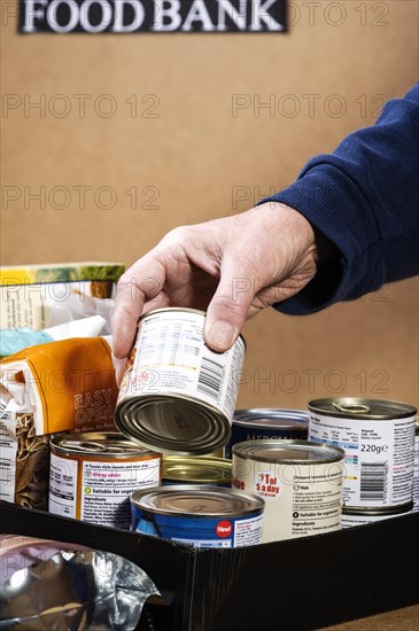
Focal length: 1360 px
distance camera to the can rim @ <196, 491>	0.891 metres
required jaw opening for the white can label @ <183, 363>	0.069 metres
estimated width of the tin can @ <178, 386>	0.074 metres
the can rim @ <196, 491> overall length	0.085 metres
